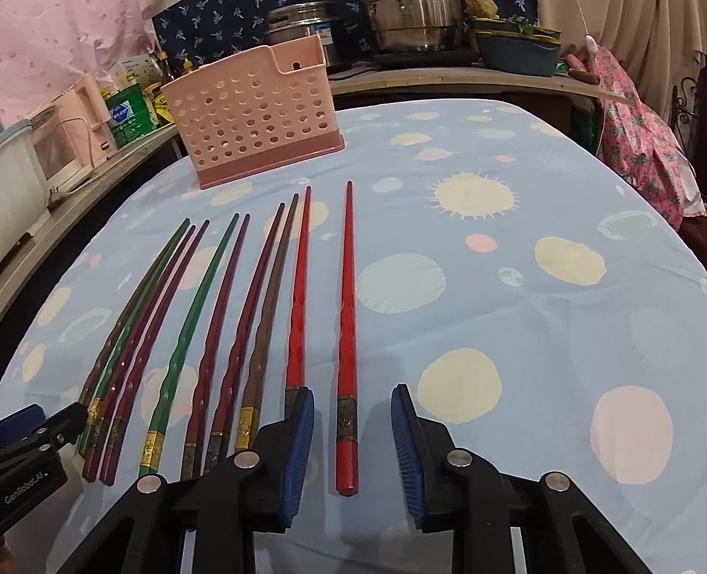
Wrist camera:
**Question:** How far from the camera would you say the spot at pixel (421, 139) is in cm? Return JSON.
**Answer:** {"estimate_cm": 33.7}

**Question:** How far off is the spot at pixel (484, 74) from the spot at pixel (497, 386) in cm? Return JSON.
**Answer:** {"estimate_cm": 72.3}

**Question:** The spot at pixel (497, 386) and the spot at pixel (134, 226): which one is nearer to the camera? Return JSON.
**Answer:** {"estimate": "spot at pixel (497, 386)"}

